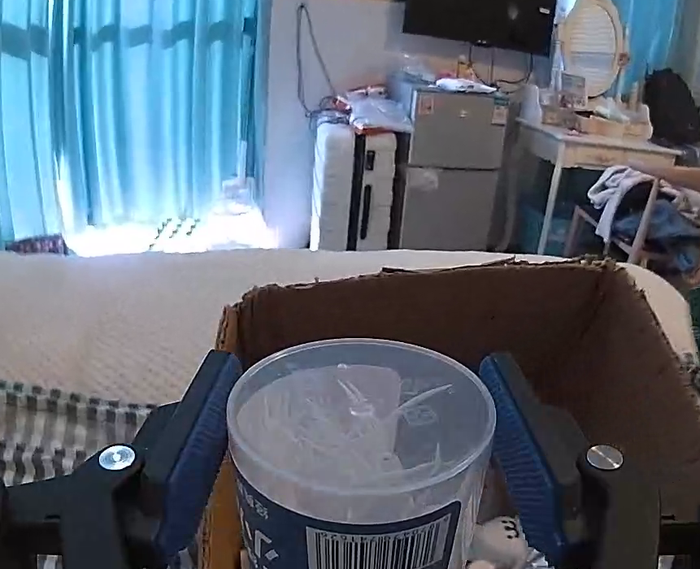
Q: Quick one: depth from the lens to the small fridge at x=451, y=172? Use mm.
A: ~1802 mm
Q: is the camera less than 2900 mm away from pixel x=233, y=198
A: yes
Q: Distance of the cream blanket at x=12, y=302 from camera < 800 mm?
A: yes
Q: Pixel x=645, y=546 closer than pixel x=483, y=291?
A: yes
